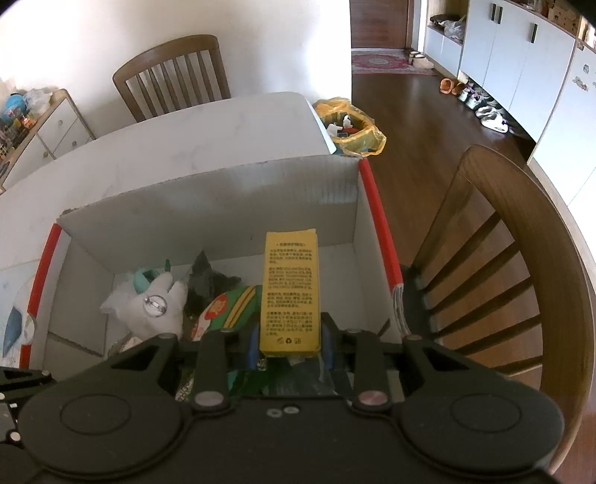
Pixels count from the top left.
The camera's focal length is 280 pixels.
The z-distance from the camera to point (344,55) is 935 mm.
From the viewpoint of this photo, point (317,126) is 363 mm away.
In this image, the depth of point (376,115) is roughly 1560 mm.
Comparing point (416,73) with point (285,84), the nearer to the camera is point (285,84).
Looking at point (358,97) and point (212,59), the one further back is point (358,97).
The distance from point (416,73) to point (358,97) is 790 mm.
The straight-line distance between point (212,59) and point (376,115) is 1138 mm.
